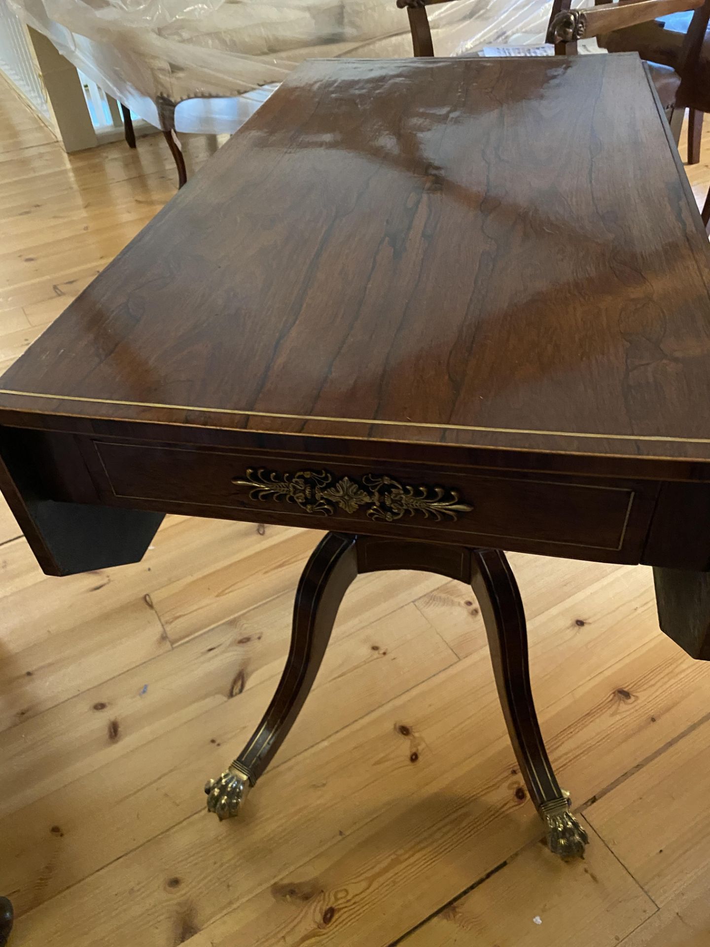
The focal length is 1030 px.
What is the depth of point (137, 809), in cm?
124.5
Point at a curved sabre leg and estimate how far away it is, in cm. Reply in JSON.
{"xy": [520, 697], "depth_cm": 117.2}
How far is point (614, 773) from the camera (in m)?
1.252
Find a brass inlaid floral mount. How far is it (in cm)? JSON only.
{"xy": [353, 493], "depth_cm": 84.3}
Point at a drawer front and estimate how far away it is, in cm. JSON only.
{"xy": [382, 497], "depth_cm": 84.0}
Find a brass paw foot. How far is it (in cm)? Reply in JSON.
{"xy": [563, 828], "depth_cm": 116.9}
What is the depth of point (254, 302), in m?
0.932
